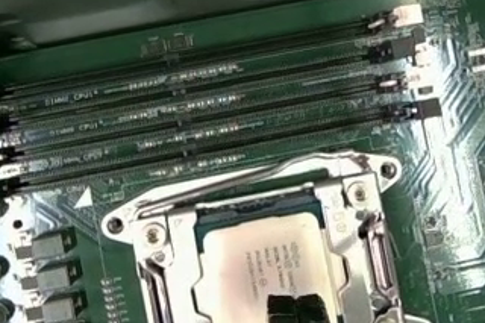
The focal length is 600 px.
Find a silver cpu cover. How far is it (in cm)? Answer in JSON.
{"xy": [215, 249], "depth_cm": 19.4}
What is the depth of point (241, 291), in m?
0.194
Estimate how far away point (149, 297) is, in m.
0.195
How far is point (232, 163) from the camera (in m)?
0.202
